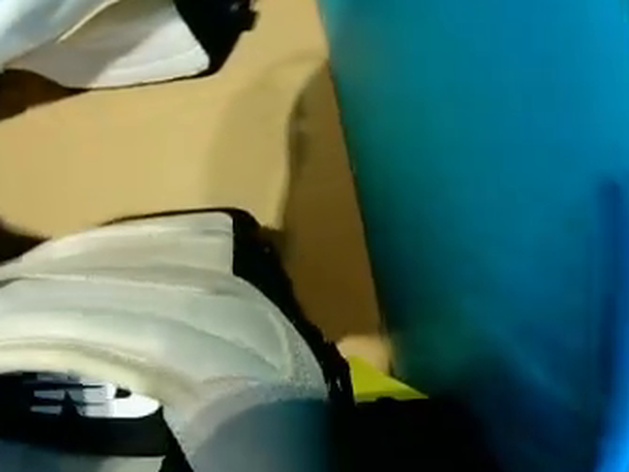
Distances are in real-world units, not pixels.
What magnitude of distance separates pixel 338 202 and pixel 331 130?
0.029 meters

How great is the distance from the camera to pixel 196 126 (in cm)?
15.1

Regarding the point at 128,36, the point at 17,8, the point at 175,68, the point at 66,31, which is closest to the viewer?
the point at 17,8

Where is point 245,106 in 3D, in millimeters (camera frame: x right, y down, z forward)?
(-28, -51, 150)

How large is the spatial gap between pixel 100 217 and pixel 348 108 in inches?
4.54

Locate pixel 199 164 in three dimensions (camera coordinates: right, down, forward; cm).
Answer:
(-4.7, -2.9, 15.4)

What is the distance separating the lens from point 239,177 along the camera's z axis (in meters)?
0.155

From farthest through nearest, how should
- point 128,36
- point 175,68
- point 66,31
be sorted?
point 175,68
point 128,36
point 66,31

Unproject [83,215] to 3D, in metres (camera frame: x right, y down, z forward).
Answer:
(-0.104, -0.008, 0.157)

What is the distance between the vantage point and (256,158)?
15.4cm

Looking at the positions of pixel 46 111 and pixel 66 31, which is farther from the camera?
pixel 46 111

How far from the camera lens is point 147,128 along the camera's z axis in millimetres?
151

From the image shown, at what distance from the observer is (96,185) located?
0.507 feet

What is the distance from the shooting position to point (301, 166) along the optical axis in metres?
0.155

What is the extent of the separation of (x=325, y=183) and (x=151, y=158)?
0.074 m

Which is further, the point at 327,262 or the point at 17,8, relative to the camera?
the point at 327,262

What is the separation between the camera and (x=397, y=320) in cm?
14.1

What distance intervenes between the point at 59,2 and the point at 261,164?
0.099 metres

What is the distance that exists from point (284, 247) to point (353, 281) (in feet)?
0.105

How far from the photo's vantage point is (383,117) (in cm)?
9.4

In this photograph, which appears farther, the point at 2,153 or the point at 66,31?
the point at 2,153

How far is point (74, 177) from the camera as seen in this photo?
6.05 inches

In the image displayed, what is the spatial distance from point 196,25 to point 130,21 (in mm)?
26
